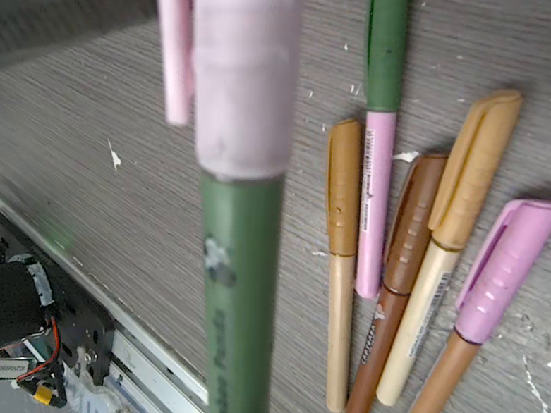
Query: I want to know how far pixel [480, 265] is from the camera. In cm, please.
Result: 19.2 cm.
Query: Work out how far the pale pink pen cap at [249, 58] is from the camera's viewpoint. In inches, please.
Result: Its depth is about 2.1 in.
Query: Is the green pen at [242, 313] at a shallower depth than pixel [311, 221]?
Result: yes
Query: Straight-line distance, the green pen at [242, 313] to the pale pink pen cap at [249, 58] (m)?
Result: About 0.034 m, straight-line.
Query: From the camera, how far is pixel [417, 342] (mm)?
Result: The camera is 211 mm from pixel [417, 342].
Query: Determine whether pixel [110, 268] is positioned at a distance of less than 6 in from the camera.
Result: no
